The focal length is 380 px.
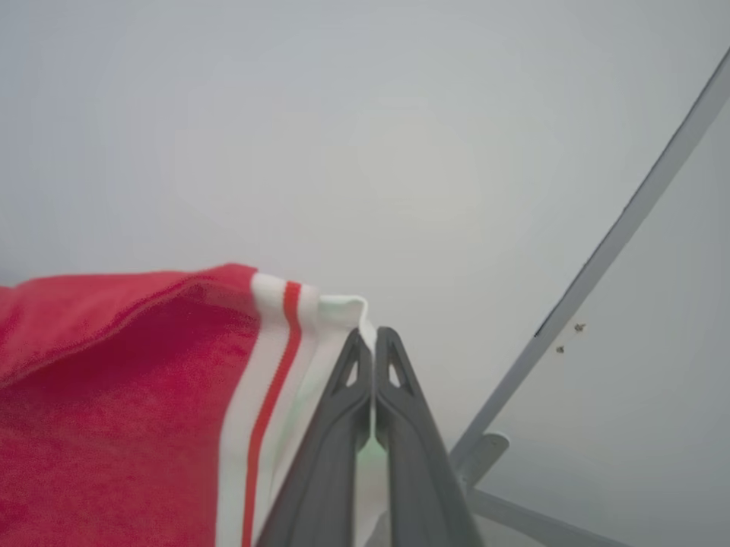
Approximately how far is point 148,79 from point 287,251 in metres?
0.172

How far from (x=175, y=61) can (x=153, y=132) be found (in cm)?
6.0

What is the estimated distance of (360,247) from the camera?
338 millimetres

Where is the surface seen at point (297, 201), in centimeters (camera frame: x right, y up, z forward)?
(-5.8, 6.1, 32.1)

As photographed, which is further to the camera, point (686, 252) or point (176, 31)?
point (686, 252)

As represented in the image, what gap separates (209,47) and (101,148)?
0.436 ft

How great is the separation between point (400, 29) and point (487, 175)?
0.412 feet

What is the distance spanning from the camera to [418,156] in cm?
29.3

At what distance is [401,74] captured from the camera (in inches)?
10.42

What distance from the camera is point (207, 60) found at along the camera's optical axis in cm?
27.1

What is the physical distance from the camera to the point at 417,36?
25.2cm

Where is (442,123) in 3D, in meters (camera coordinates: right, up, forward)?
(0.058, 0.113, 0.279)

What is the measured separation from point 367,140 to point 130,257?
0.855 feet

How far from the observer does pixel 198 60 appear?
272 mm

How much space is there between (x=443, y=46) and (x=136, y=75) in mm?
230

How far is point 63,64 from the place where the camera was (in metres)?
0.281

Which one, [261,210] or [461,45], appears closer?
[461,45]

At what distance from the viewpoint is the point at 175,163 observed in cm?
31.4

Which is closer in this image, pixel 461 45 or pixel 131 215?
pixel 461 45

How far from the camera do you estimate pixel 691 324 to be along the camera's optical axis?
0.368 meters

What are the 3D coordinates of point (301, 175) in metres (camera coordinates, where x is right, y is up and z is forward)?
(-0.053, 0.081, 0.309)
